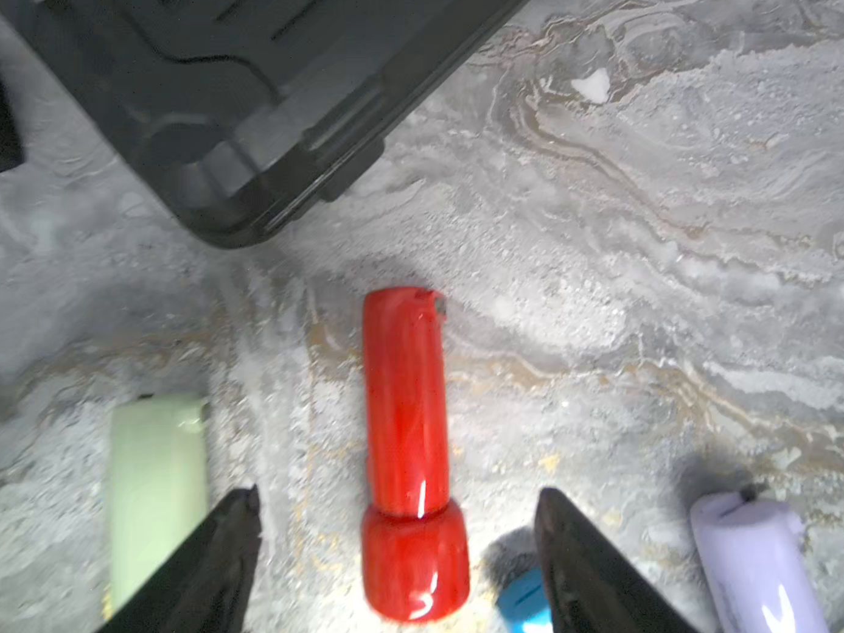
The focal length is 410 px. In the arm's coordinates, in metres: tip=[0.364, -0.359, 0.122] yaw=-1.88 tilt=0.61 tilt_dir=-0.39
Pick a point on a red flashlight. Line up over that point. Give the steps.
Red flashlight: pixel (406, 431)
Going straight down, the gripper lands at: (387, 440)
Error right in the image ≈ 0.008 m
Error up in the image ≈ 0.004 m
Image right, in the arm's axes = (cos(yaw), sin(yaw)) = (cos(-1.88), sin(-1.88)) = (-0.304, -0.953)
Image up, in the arm's axes = (-sin(yaw), cos(yaw)) = (0.953, -0.304)
Move = error right × image right + error up × image up = 0.008 × (-0.304, -0.953) + 0.004 × (0.953, -0.304) = (0.001, -0.009) m
New position = tip + move = (0.364, -0.359) + (0.001, -0.009) = (0.365, -0.368) m
Length of the move = √(0.001² + (-0.009)²) = 0.009 m
Lined up before moving (within 0.02 m)? 0.009 < 0.02, so yes
